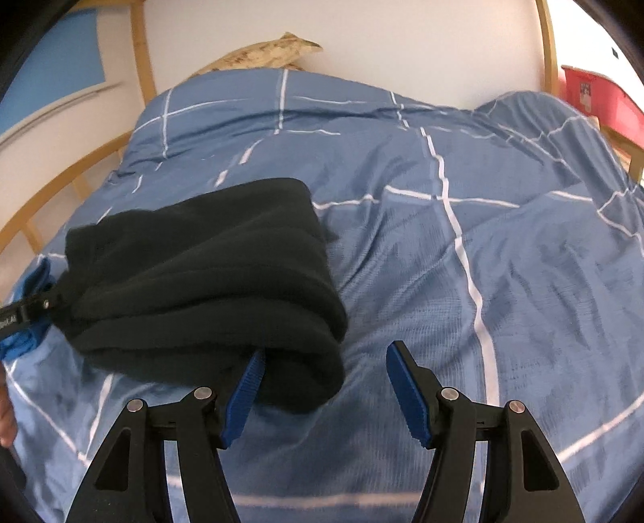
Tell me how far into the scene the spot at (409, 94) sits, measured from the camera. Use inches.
About 28.3 in from the camera.
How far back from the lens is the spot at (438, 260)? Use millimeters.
The depth is 185 mm.
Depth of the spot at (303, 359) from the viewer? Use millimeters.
114 mm, roughly.
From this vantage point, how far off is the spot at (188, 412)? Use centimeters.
Roughly 6.1 cm from the viewpoint.
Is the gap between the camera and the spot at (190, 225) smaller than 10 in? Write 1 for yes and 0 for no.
1
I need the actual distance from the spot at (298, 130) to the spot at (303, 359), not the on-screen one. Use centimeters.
Somewhere around 48.2 cm.
